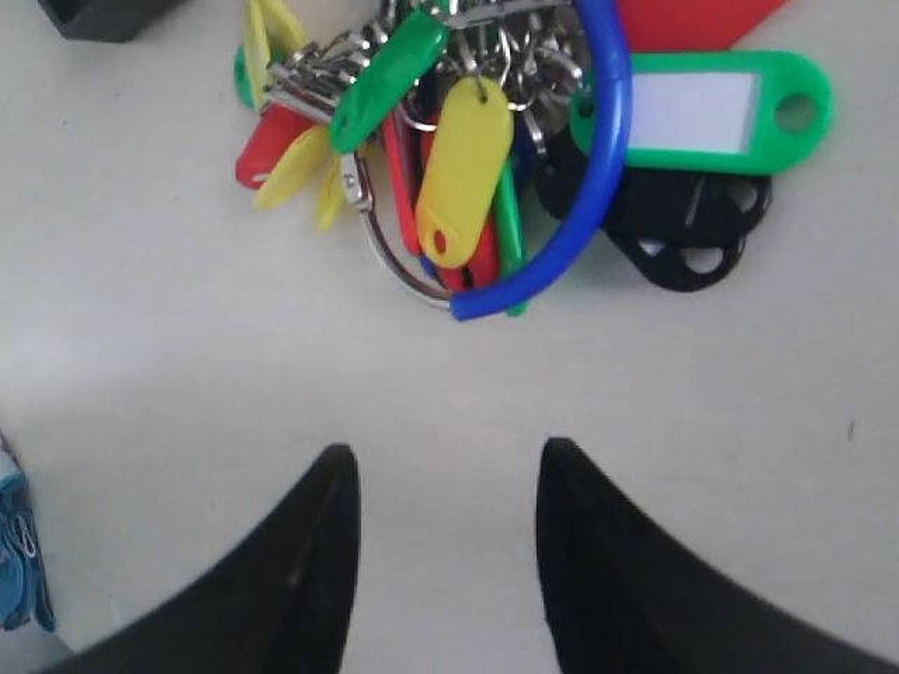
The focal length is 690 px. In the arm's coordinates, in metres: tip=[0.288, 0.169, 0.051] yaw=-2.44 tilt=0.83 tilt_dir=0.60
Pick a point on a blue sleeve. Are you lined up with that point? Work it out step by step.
Blue sleeve: pixel (585, 198)
Spot straight below the gripper: (618, 409)
Gap right in the picture ≈ -0.005 m
Gap up in the picture ≈ 0.047 m
Picture right, in the arm's axes = (cos(yaw), sin(yaw)) = (cos(-2.44), sin(-2.44)) = (-0.764, -0.645)
Picture up, in the arm's axes = (-sin(yaw), cos(yaw)) = (0.645, -0.764)
Move = gap right × picture right + gap up × picture up = -0.005 × (-0.764, -0.645) + 0.047 × (0.645, -0.764) = (0.034, -0.033) m
Target = tip + move = (0.288, 0.169) + (0.034, -0.033) = (0.322, 0.136) m
Distance to move = √(0.034² + (-0.033)²) = 0.047 m
Lined up (within 0.02 m)? 0.047 ≥ 0.02, so no
